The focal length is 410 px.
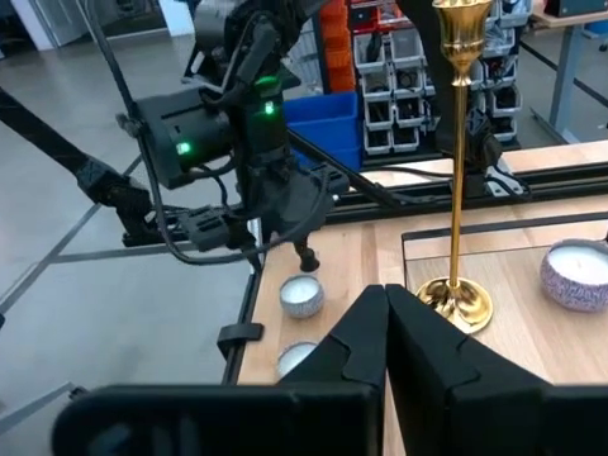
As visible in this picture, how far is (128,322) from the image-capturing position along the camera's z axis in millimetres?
1862

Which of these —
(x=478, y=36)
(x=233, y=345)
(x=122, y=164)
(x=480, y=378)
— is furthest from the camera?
(x=122, y=164)

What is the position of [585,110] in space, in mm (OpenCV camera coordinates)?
(1925, -803, 2611)

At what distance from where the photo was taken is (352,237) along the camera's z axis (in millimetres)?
693

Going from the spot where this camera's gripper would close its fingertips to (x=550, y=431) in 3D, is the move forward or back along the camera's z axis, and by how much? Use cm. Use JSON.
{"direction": "back", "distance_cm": 7.5}

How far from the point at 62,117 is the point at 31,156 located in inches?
31.03

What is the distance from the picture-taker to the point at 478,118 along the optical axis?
0.61 metres

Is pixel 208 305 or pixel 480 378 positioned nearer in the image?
pixel 480 378

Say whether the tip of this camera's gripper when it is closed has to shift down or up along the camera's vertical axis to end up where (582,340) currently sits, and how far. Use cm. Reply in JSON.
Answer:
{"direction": "down", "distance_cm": 6.7}

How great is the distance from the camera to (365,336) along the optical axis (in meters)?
0.07

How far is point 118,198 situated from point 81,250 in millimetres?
1931

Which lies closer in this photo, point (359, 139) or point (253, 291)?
point (253, 291)

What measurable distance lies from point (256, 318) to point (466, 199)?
400mm

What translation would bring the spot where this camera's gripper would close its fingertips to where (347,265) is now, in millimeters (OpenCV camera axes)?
(49, 39, 530)

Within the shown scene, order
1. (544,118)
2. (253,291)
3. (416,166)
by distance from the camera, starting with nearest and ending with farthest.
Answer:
(253,291) < (416,166) < (544,118)

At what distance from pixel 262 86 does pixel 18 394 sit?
1844mm

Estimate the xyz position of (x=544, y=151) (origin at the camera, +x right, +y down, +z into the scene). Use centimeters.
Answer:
(47.9, -15.3, 77.2)

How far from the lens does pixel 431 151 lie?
2.29 meters

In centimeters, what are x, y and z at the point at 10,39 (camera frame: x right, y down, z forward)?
(-393.0, -253.5, 587.5)

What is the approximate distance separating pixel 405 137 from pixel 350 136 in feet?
1.10

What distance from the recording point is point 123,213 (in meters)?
0.76

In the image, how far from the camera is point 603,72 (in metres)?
3.06

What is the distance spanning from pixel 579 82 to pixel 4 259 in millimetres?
4113

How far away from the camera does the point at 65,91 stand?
16.980 ft

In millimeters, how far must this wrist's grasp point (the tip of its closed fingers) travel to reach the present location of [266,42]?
285

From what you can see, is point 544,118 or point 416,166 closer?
point 416,166

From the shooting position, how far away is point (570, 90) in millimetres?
2256
